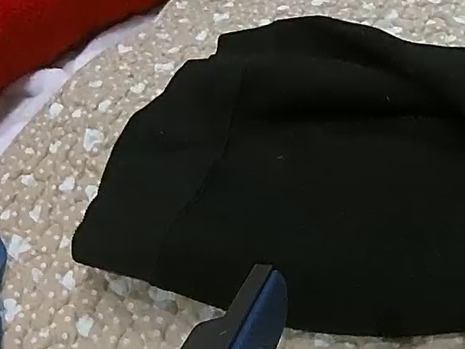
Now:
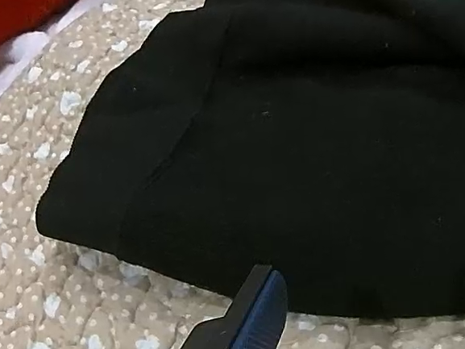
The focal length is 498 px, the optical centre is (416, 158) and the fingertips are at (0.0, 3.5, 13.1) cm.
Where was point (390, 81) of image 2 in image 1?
[391, 131]
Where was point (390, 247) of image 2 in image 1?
[395, 276]
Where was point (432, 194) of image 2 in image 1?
[430, 231]
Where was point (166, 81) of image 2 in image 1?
[189, 126]
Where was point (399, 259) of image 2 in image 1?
[402, 286]
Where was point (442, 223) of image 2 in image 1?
[439, 256]
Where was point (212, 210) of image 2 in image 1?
[238, 244]
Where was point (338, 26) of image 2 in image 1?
[342, 79]
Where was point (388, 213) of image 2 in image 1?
[392, 248]
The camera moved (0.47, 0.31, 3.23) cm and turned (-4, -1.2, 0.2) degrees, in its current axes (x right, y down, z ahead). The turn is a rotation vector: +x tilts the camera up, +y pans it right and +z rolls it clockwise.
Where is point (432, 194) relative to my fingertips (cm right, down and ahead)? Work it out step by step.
Same point in image 1: (430, 231)
Lens distortion: small
Without the rotation = (430, 231) rotated by (4, 1.2, -0.2) degrees = (440, 196)
Disparity in x = 440 - 432 = 8 px, too small to triangulate
Depth by eye ≈ 20.0 cm
Right of the camera = (x - centre x) × depth / focal length = (432 - 416) × 20.0 / 498 = 0.6 cm
Down from the camera = (y - centre y) × depth / focal length = (194 - 158) × 20.0 / 498 = 1.4 cm
From the fingertips = (right, down, depth) - fingertips = (0.6, 1.4, 20.0) - (0.0, 3.5, 13.1) = (0.6, -2.1, 6.9) cm
Would the fingertips close on that exact spot? no
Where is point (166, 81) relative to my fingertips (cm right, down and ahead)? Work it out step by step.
Same point in image 1: (189, 126)
Lens distortion: too large to triangulate
Depth by eye ≈ 23.6 cm
Right of the camera ≈ -13.1 cm
Down from the camera ≈ -4.0 cm
From the fingertips = (right, down, depth) - fingertips = (-13.1, -4.0, 23.6) - (0.0, 3.5, 13.1) = (-13.1, -7.5, 10.5) cm
Would the fingertips close on that exact spot? no
